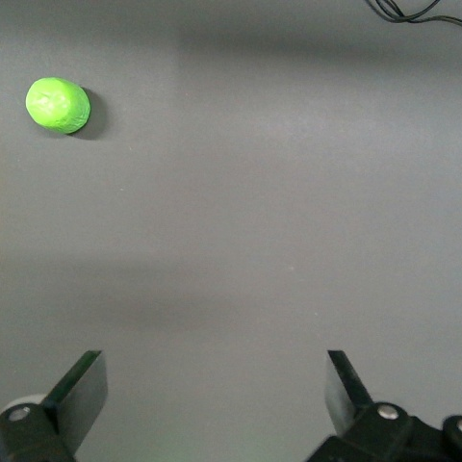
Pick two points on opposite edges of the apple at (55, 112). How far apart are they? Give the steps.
Actual size ≈ 7.0 cm
Opposite edges: (49, 129), (67, 81)
Size in pixels = √((67 - 49)² + (129 - 81)²) = 51 px
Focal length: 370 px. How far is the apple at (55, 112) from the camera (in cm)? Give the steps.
Distance = focal length × actual size / size in pixels = 370 × 7.0 / 51 = 50.8 cm
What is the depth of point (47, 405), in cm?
11.5
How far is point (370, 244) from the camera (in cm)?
58.1
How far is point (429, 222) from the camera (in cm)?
57.4
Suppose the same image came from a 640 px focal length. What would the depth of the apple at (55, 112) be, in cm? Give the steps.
Distance = focal length × actual size / size in pixels = 640 × 7.0 / 51 = 87.8 cm
